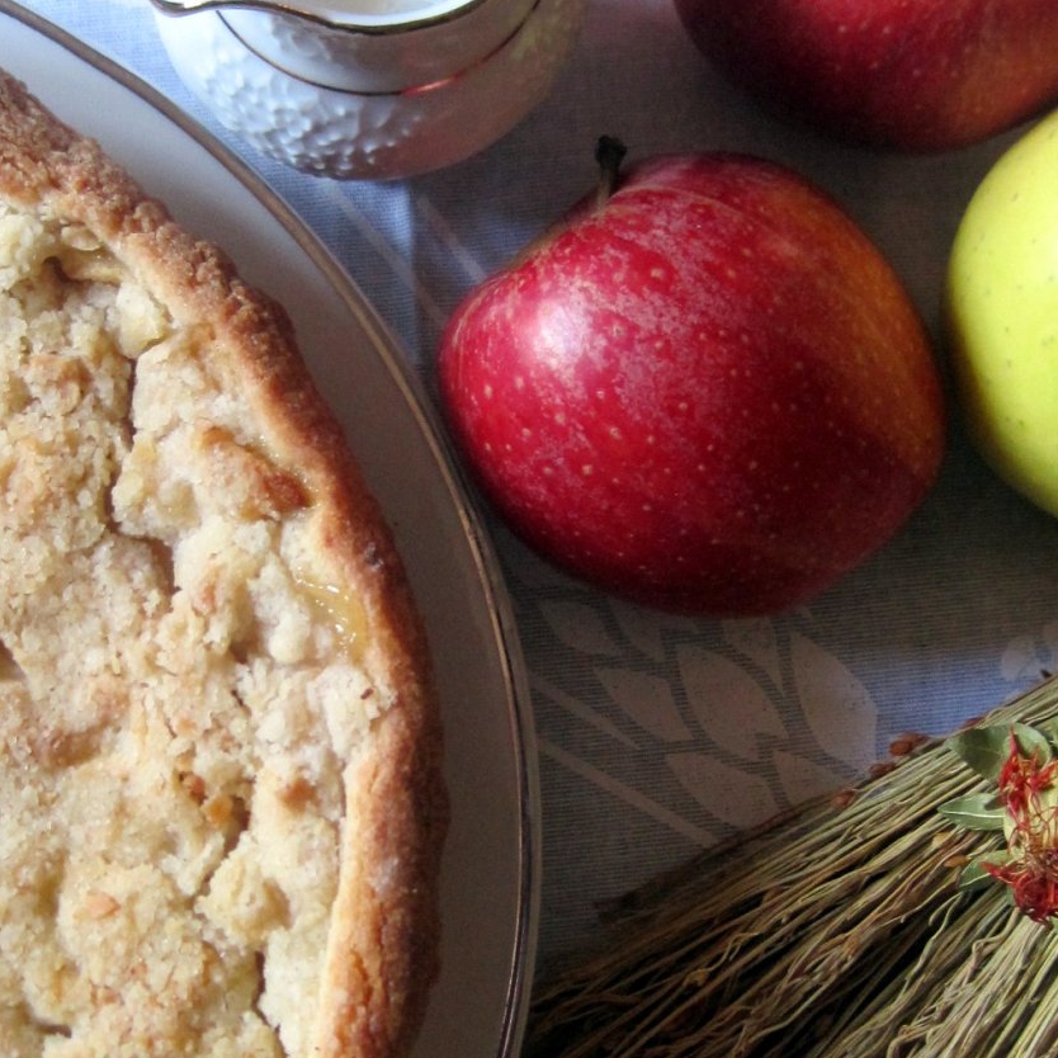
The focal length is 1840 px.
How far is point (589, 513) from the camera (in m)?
0.285
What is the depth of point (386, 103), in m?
0.272
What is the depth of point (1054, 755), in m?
0.267
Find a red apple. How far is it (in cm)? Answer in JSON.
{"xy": [699, 387], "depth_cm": 27.5}
